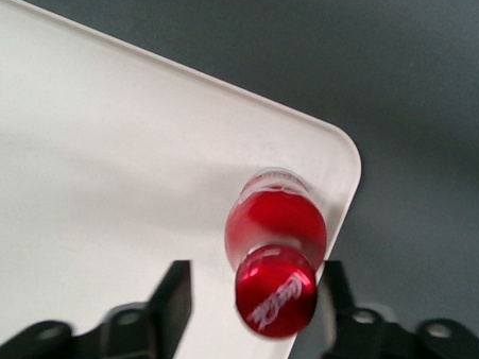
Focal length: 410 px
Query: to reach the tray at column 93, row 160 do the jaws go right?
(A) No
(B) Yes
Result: A
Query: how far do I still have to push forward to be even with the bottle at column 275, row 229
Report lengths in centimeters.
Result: 1.2 centimeters
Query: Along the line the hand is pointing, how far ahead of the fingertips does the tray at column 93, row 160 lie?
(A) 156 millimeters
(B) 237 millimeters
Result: A
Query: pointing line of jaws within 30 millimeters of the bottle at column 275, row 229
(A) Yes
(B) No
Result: A
